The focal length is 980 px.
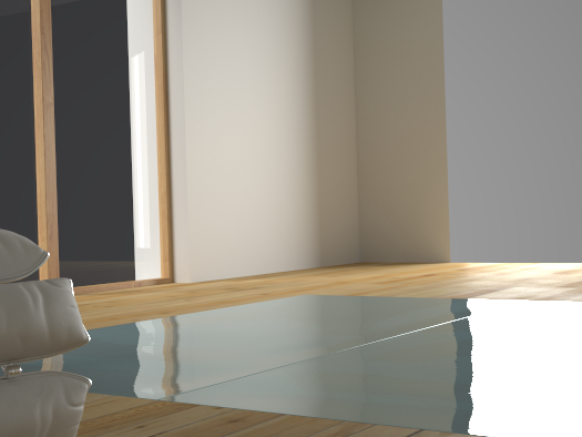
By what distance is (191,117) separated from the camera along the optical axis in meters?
5.86

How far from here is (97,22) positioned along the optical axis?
540cm

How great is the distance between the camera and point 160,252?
5.82 m

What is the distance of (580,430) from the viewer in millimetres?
1770

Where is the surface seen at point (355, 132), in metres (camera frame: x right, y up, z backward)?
(0.49, 0.66, -7.57)

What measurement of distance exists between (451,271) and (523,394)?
4.15 meters

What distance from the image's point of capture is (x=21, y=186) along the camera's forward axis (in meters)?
4.91

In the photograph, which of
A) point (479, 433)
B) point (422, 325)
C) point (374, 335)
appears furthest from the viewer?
point (422, 325)

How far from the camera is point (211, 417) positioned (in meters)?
1.95

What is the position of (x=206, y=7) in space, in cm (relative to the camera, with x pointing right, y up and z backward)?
(-52, 130, -601)

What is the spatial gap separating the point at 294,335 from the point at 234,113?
3218 millimetres

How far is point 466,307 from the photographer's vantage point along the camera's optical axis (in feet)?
13.0

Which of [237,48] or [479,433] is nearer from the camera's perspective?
[479,433]

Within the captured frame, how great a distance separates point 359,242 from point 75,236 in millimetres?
2896

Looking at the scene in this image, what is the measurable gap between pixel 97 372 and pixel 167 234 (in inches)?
131

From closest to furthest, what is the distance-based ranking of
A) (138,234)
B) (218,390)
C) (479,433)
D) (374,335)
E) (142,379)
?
(479,433) → (218,390) → (142,379) → (374,335) → (138,234)

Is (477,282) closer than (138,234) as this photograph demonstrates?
Yes

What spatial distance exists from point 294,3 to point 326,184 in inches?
51.7

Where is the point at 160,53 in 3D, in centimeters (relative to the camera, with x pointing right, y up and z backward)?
(-78, 99, -585)

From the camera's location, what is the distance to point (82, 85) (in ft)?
17.4

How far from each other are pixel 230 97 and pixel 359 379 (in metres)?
4.06

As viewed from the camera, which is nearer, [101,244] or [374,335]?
[374,335]

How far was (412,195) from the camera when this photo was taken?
7338mm
